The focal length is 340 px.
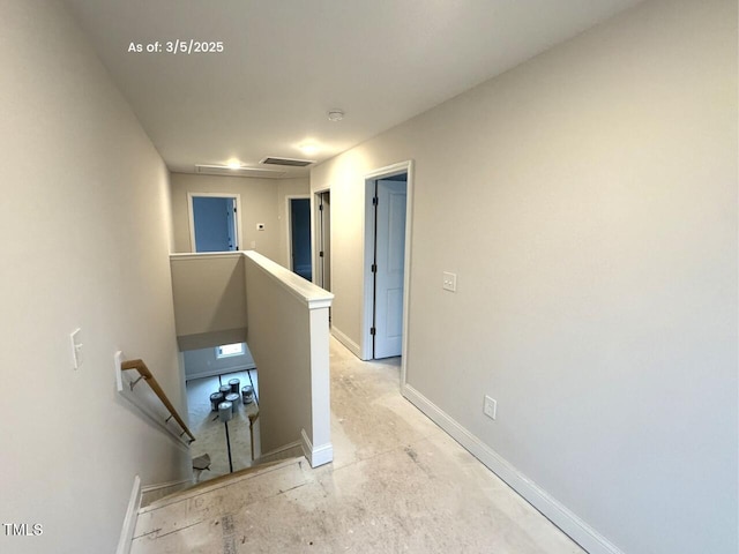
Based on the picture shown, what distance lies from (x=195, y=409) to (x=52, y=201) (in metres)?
6.53

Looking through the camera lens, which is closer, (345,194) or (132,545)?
(132,545)

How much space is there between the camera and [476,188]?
2.03 m

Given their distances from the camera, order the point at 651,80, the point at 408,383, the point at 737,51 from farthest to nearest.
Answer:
the point at 408,383, the point at 651,80, the point at 737,51

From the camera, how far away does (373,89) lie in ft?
6.72

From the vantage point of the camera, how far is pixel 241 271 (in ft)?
14.3

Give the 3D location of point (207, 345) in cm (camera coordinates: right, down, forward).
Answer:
(-215, 91, 448)

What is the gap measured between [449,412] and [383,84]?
2.16 meters

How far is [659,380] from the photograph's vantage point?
128 cm

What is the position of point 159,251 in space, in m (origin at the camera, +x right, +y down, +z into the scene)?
(-2.03, -0.25, 3.28)

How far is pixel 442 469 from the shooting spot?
2.04 meters

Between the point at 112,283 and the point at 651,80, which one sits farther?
the point at 112,283

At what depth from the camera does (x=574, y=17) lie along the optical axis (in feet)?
4.37

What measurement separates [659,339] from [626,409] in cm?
33

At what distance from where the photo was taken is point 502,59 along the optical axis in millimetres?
1659

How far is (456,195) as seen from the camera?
2178 millimetres

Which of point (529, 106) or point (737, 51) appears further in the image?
point (529, 106)

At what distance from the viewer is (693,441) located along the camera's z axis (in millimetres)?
1209

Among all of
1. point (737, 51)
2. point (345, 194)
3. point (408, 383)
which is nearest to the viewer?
point (737, 51)

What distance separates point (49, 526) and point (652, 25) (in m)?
2.46

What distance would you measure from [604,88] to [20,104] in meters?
1.97

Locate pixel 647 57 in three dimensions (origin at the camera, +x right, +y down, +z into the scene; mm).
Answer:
(1017, -806, 1240)

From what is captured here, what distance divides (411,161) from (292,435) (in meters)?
2.28
